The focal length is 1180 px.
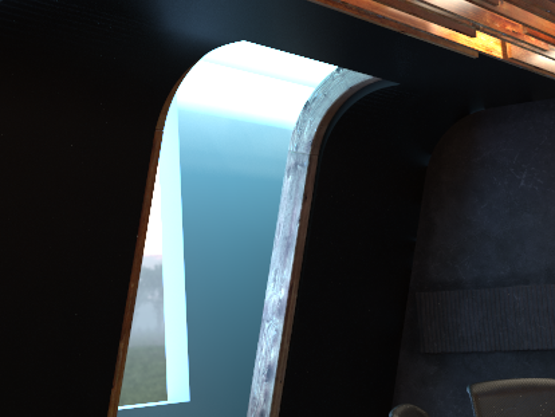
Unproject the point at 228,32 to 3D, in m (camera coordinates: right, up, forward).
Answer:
(-0.25, 0.91, 6.09)

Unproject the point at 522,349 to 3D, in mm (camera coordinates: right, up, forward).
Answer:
(1736, -975, 8849)

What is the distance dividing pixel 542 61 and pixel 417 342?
310 centimetres

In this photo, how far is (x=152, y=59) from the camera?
20.4 feet

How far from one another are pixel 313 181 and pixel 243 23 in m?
2.32

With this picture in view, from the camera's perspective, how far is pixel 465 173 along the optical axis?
9.16 meters

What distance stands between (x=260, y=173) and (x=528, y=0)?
4.49m

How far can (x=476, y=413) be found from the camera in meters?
6.08

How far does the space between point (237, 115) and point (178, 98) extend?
75 cm

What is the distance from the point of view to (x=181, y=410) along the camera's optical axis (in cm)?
848

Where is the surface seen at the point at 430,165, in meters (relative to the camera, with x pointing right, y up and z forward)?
(1.19, 0.35, 9.32)

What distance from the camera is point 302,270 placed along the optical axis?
26.6ft

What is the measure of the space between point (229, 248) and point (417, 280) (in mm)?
1470

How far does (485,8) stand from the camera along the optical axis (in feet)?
18.0

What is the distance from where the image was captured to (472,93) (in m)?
8.31

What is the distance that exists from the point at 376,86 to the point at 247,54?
145 cm

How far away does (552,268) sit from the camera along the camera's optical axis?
8.77 metres

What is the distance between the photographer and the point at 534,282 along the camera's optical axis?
884cm
